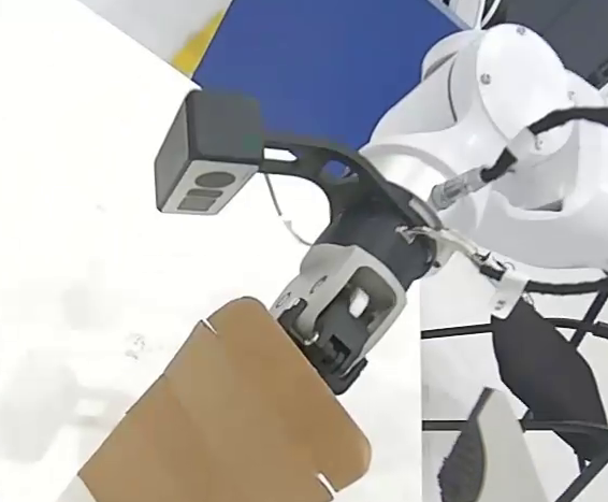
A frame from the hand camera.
Taking depth into account, the surface at <252, 186> and the surface at <126, 204> are 18 cm apart.
The depth of the surface at <252, 186> is 60 cm.
Measured in 3D, the distance from the surface at <335, 174> to the surface at <71, 446> is 22 cm.
From the viewpoint of this photo, the surface at <126, 204> is 45 cm away.
From where the picture was taken, the surface at <13, 264> is about 33 cm away.
The distance from the camera to the surface at <476, 302> is 260 cm.
